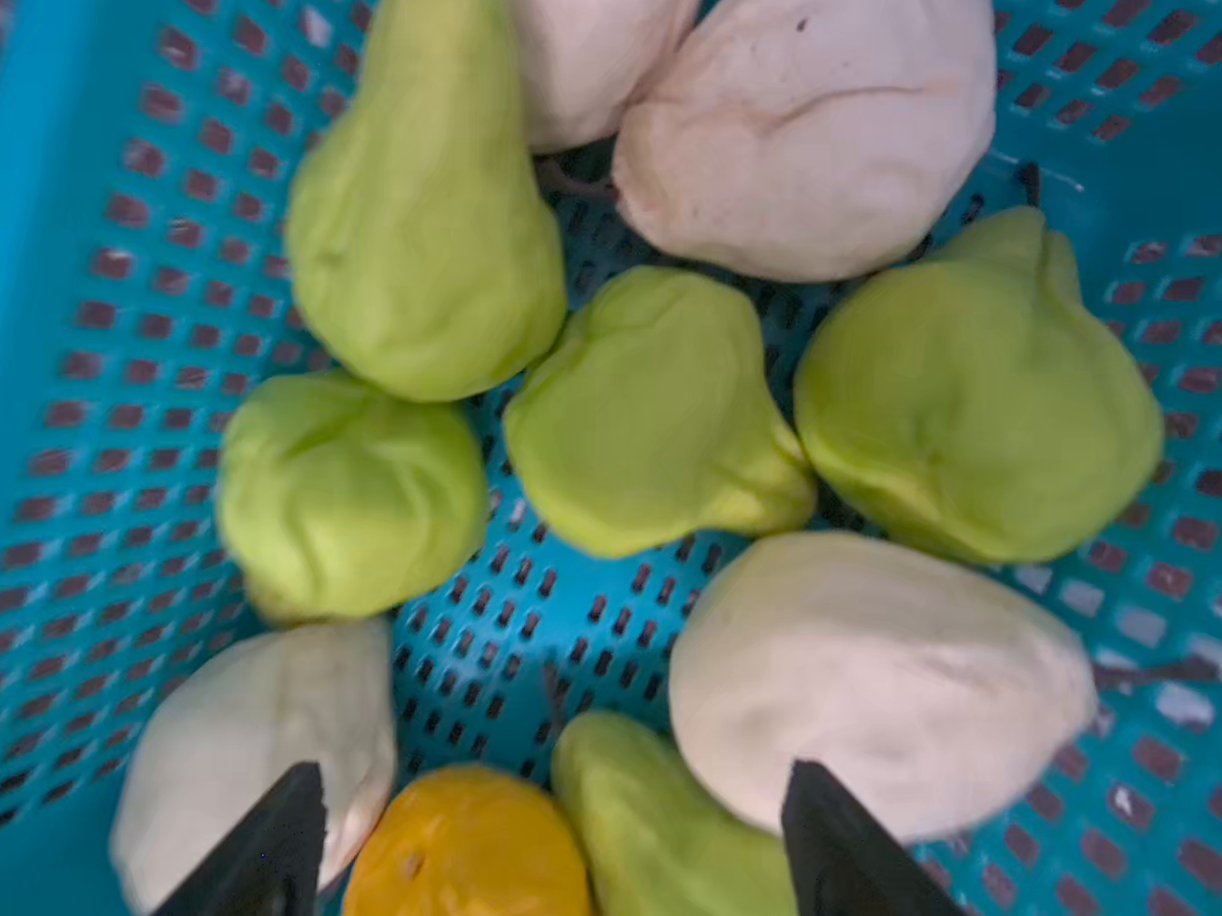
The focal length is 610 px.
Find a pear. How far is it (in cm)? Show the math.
Pixel: (647, 408)
Opposite edges: (514, 470), (766, 380)
Apparent span = √((766 - 514)² + (470 - 380)²) = 268 px
Actual span ≈ 6.6 cm
Distance = focal length · actual span / apparent span = 610 · 6.6 / 268 = 15.0 cm
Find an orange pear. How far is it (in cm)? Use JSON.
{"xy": [468, 881], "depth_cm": 16.4}
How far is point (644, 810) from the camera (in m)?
0.18
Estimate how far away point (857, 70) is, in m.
0.12
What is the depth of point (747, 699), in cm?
14.3
